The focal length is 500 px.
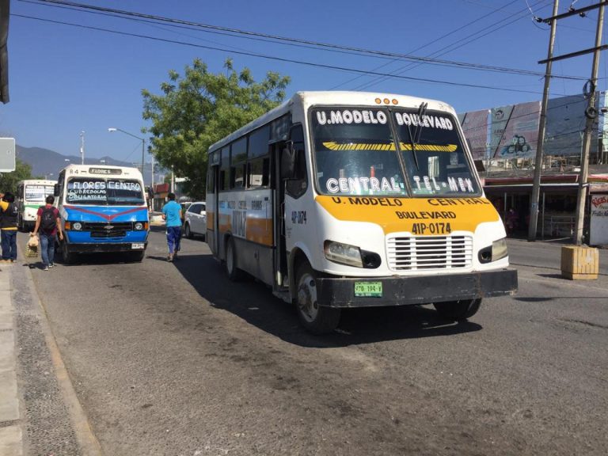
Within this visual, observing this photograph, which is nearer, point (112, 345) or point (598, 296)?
point (112, 345)

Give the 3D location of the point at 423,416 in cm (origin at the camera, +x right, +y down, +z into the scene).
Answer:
(92, 146, 385)

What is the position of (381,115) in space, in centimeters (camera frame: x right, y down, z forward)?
(98, -142, 626)

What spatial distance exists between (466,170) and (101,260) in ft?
35.0

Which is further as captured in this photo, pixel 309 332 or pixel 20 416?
pixel 309 332

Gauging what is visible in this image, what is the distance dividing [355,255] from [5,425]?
134 inches

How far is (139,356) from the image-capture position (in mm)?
5410

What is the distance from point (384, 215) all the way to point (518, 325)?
264 centimetres

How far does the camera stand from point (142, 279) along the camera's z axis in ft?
34.6

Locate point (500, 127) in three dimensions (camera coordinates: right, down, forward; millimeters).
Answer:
(15767, -8026, 39938)

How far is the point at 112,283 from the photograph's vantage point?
10.0 metres

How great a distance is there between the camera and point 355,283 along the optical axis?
5.20 meters

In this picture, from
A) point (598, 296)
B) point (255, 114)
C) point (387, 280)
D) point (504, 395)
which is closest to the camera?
point (504, 395)

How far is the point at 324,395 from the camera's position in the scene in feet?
14.1

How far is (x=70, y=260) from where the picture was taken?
12.9 meters

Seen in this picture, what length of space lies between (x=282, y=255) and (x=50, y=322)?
3382 millimetres

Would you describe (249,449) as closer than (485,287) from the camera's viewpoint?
Yes

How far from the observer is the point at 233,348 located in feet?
18.6

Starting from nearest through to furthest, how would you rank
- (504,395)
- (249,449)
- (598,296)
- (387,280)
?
(249,449) < (504,395) < (387,280) < (598,296)

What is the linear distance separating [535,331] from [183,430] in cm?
460

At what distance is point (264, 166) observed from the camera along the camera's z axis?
25.2 feet

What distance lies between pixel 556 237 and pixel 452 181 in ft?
73.3

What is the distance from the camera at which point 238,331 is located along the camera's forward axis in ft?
21.2
